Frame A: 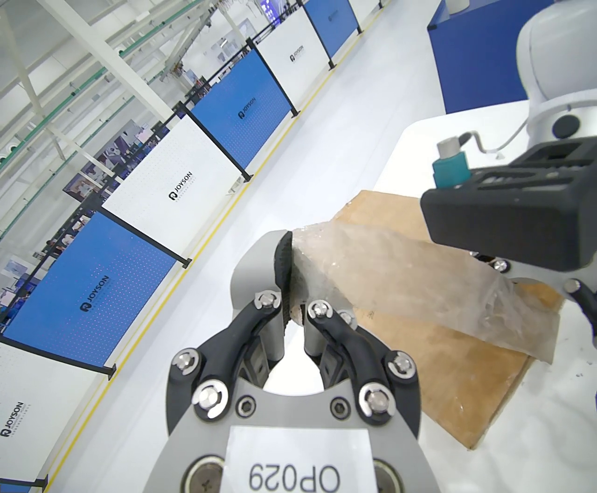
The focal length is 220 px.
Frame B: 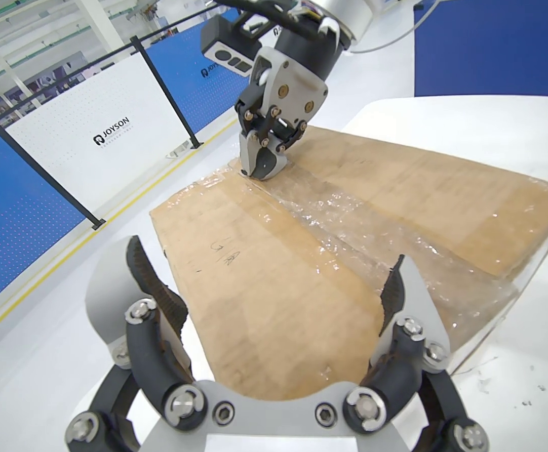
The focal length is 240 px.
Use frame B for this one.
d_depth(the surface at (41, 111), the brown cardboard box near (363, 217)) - 1.72m
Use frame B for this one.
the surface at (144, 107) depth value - 2.50m
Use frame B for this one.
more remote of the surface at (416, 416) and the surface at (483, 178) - The surface at (416, 416)
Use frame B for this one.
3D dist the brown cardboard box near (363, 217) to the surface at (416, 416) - 0.19m
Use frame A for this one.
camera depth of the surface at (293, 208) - 2.04m
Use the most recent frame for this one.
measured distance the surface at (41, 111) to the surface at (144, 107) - 0.87m
